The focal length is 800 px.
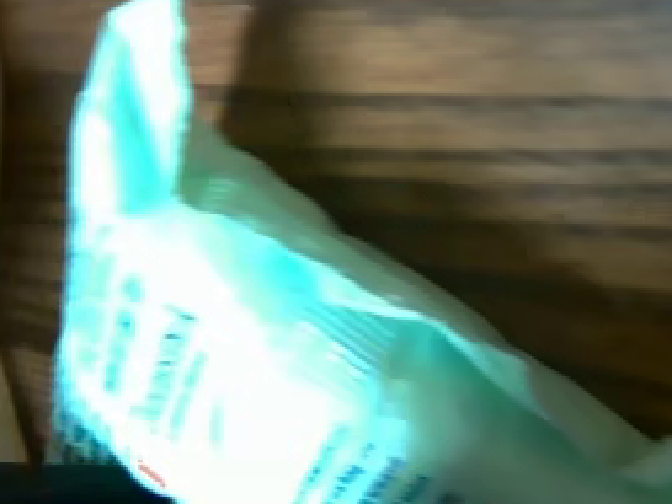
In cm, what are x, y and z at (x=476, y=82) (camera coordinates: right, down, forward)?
(1.5, -1.8, 8.5)

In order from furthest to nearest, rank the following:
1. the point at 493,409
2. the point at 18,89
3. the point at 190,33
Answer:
the point at 18,89, the point at 190,33, the point at 493,409

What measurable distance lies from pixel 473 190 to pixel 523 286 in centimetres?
1.3

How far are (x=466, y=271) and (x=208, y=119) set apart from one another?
0.133 ft

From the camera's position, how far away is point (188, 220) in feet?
0.275

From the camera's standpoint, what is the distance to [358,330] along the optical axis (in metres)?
0.080

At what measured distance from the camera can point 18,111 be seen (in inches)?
5.22

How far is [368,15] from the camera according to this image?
3.55 inches

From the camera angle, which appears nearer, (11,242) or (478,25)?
(478,25)

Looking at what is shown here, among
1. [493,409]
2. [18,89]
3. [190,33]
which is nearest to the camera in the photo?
[493,409]

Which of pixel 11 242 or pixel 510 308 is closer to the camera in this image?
pixel 510 308

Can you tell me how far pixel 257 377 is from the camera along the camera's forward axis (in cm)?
8.7

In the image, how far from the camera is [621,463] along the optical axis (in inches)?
3.19

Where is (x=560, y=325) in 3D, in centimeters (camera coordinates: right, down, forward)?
(2.6, 0.9, 9.0)

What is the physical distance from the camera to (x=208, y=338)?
8.9 cm

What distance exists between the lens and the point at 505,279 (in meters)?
0.092

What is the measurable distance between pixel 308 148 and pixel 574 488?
52 mm

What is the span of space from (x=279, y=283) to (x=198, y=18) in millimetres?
40

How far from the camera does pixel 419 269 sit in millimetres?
98

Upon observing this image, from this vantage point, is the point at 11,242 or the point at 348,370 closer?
the point at 348,370

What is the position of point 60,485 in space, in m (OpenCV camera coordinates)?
(-0.038, 0.033, 0.114)

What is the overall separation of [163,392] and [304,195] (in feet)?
0.096
